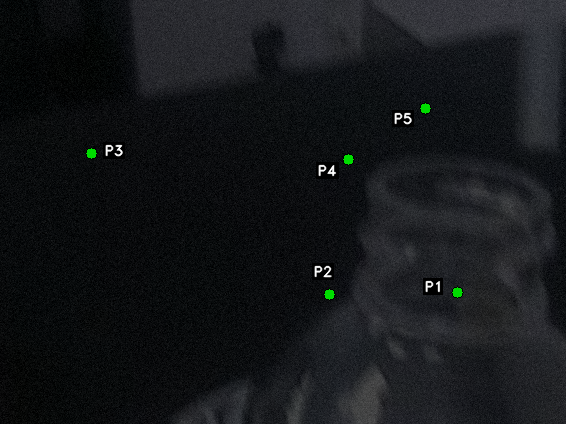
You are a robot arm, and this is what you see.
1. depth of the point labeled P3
0.485 m
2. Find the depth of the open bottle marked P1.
0.100 m
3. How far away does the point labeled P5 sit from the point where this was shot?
0.519 m
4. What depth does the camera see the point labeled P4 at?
0.472 m
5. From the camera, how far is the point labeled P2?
0.376 m
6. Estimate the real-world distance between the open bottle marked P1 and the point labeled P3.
0.402 m
